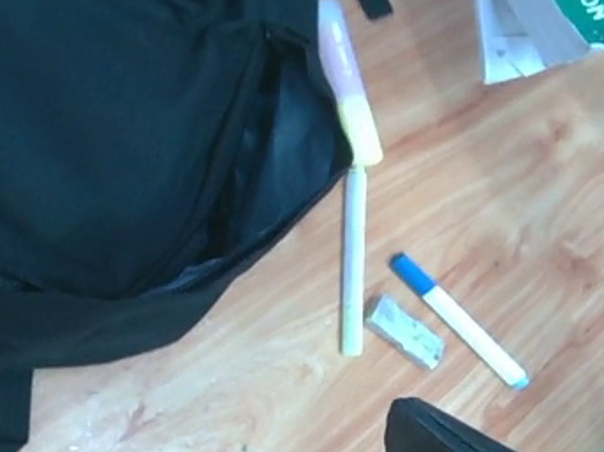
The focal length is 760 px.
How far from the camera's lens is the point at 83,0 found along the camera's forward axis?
366mm

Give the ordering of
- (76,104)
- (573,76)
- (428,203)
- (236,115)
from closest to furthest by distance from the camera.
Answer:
(76,104) < (236,115) < (428,203) < (573,76)

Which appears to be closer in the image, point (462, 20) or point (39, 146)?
point (39, 146)

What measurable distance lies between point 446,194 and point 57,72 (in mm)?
305

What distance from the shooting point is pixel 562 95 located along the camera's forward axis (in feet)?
2.115

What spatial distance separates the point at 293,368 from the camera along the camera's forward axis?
1.487ft

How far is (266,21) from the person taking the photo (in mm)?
422

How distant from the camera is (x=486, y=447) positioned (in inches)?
4.47

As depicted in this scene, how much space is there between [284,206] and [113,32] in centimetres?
12.3

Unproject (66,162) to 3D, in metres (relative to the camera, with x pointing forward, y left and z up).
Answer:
(0.312, 0.099, 0.027)

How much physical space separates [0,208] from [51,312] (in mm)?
44

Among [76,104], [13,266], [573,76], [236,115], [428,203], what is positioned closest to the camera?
[13,266]

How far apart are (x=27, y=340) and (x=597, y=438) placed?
1.397 feet

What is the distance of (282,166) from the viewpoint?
1.378ft

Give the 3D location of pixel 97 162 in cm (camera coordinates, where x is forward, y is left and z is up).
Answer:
(32.5, 8.9, 2.8)

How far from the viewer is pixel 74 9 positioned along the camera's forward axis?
36.2cm

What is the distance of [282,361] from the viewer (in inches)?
17.74

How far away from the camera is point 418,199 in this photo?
1.773ft

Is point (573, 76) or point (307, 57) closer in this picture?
point (307, 57)

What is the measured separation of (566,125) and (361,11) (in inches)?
7.48

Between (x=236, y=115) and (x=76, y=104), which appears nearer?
(x=76, y=104)

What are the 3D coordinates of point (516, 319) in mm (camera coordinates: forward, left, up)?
(553, -145, -66)

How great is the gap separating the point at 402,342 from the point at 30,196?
0.890ft
